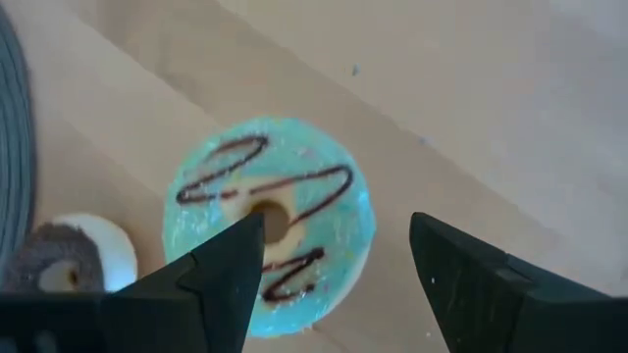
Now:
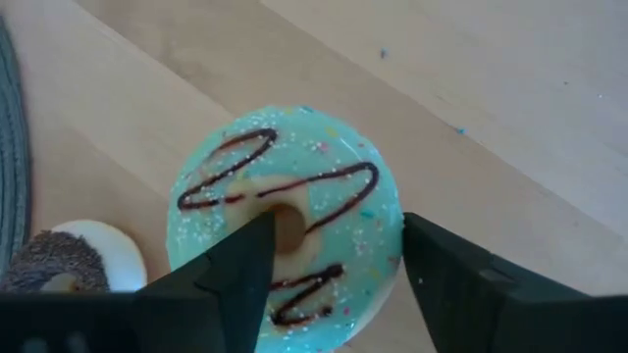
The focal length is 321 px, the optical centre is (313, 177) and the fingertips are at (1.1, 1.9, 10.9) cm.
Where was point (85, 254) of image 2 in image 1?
[83, 244]
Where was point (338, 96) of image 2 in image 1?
[313, 107]
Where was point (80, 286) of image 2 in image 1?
[77, 273]
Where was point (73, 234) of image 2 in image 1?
[72, 227]
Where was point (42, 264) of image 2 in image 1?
[43, 251]
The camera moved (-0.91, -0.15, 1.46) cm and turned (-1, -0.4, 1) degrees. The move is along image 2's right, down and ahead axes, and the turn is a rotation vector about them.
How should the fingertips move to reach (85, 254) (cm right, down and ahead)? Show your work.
Same point in image 1: (83, 244)
Lens distortion: small
Corrected for the turn = (83, 244) rotated by (1, 0.4, -1) degrees = (88, 242)
Disparity in y = 242 − 254 = -12 px
Pixels from centre = 242 − 177 = 65 px
Depth = (focal length × move down − pixels from centre × move ahead) / disparity = (321 × (-0.15) − 65 × 1.46) / (-12) = (-48.15 − 94.9) / (-12) = -143.05 / (-12) = 11.9 cm
Right of the camera = (x − centre x) × depth / focal length = (85 − 313) × 11.9 / 321 = -8.5 cm
Down from the camera = (y − centre y) × depth / focal length = (254 − 177) × 11.9 / 321 = 2.9 cm
From the fingertips = (right, down, depth) − fingertips = (-8.5, 2.9, 11.9) − (1.1, 1.9, 10.9) = (-9.6, 1.0, 1.0) cm
Would the fingertips close on that exact spot? no
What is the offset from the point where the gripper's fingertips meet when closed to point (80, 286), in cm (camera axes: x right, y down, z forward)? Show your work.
Same point in image 1: (77, 273)
Lens distortion: small
Corrected for the turn = (77, 273) rotated by (1, 0.4, -1) degrees = (83, 270)
Disparity in y = 270 − 286 = -16 px
Pixels from centre = 270 − 177 = 93 px
Depth = (focal length × move down − pixels from centre × move ahead) / disparity = (321 × (-0.15) − 93 × 1.46) / (-16) = (-48.15 − 135.78) / (-16) = -183.93 / (-16) = 11.5 cm
Right of the camera = (x − centre x) × depth / focal length = (80 − 313) × 11.5 / 321 = -8.3 cm
Down from the camera = (y − centre y) × depth / focal length = (286 − 177) × 11.5 / 321 = 3.9 cm
From the fingertips = (right, down, depth) − fingertips = (-8.3, 3.9, 11.5) − (1.1, 1.9, 10.9) = (-9.4, 2.0, 0.6) cm
Would the fingertips close on that exact spot? no
